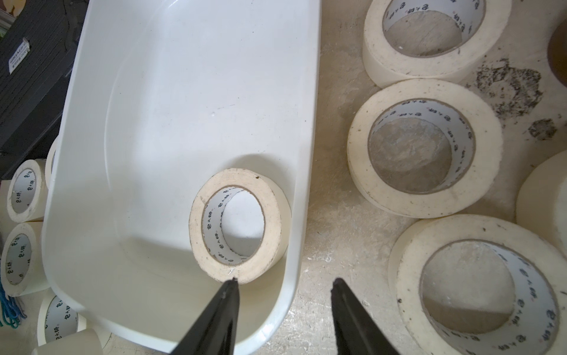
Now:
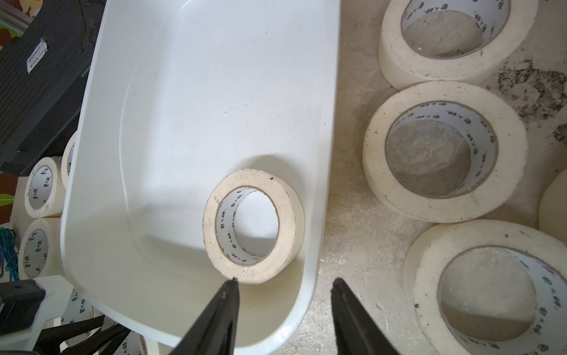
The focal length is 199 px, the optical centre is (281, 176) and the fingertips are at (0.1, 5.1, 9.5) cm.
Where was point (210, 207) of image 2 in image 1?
[196, 208]
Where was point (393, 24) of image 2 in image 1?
[375, 23]
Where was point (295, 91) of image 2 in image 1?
[281, 90]
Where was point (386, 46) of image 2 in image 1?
[368, 45]
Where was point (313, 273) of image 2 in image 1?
[294, 270]
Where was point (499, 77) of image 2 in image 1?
[477, 75]
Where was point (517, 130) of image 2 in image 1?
[493, 126]
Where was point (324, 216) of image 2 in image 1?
[305, 213]
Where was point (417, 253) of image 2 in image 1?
[399, 248]
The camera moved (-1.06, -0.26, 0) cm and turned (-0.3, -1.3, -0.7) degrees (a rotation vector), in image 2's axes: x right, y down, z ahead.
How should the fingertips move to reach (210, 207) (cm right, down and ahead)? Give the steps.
Same point in image 1: (196, 208)
Lens distortion: small
Corrected for the turn = (196, 208) rotated by (0.3, 1.3, 0.7) degrees = (201, 206)
Shift in x = 201 - 210 = -9 px, too small to triangulate
Depth by eye ~ 23.7 cm
Right of the camera ~ -8.5 cm
Down from the camera ~ 3.4 cm
Offset = (right, down, depth) - fingertips = (-8.5, 3.4, 23.7) - (0.1, 5.1, 9.5) = (-8.6, -1.7, 14.2) cm
If I closed now, would that point be between the fingertips? no
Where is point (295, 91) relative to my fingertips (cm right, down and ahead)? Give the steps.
Same point in image 1: (281, 90)
Lens distortion: small
Corrected for the turn = (281, 90) rotated by (0.3, 1.3, 0.7) degrees = (287, 89)
Shift in x = 287 - 295 = -8 px, too small to triangulate
Depth by eye ~ 26.1 cm
Right of the camera ~ 1.8 cm
Down from the camera ~ -10.4 cm
Offset = (right, down, depth) - fingertips = (1.8, -10.4, 26.1) - (0.1, 5.1, 9.5) = (1.7, -15.5, 16.6) cm
If I closed now, would that point be between the fingertips? no
